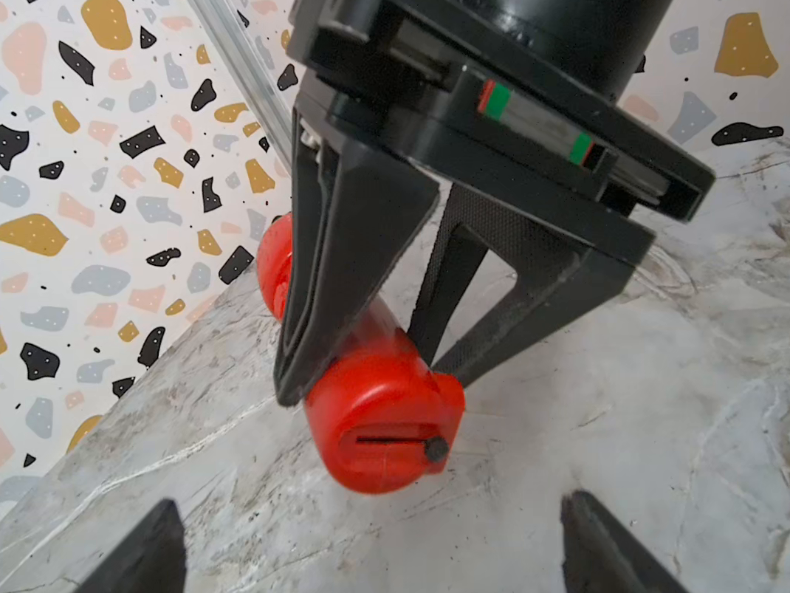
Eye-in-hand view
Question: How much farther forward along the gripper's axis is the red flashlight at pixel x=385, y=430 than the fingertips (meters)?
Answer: 0.028 m

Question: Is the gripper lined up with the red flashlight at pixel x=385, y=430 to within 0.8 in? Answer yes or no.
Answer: Yes

